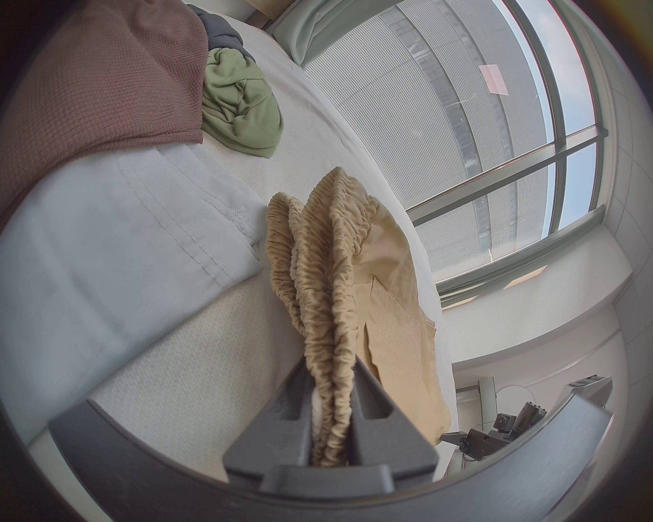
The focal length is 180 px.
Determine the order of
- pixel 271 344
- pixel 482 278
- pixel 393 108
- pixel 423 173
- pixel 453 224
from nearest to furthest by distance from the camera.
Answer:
pixel 271 344
pixel 393 108
pixel 423 173
pixel 453 224
pixel 482 278

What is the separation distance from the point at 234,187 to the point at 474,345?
2190 mm

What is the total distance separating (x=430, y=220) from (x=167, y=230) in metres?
1.559

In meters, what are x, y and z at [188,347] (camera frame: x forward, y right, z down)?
(0.062, -0.062, 0.039)

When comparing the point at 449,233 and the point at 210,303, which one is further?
the point at 449,233

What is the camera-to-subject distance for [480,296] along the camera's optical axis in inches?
60.81

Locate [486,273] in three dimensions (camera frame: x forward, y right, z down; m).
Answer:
(1.441, 1.673, 0.123)

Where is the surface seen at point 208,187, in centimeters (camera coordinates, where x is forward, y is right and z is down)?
(8.6, -6.8, -4.3)

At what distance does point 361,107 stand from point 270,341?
1213 millimetres

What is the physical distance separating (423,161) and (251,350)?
1403 mm

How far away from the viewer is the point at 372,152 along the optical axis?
1025 mm

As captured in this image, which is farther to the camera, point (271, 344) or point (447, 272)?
point (447, 272)

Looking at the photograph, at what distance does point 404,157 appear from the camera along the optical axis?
3.369 feet

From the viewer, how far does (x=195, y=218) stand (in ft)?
0.239

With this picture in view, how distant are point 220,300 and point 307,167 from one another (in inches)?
7.24

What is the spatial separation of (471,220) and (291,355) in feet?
5.682

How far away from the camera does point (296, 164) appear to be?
0.602 ft

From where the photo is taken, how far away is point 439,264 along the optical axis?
1659mm

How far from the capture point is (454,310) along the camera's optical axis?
5.564ft

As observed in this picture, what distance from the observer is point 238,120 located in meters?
0.106

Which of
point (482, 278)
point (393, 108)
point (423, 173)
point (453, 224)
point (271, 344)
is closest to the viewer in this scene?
point (271, 344)

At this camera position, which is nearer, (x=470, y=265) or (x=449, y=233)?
(x=449, y=233)

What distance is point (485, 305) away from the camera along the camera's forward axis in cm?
145.8
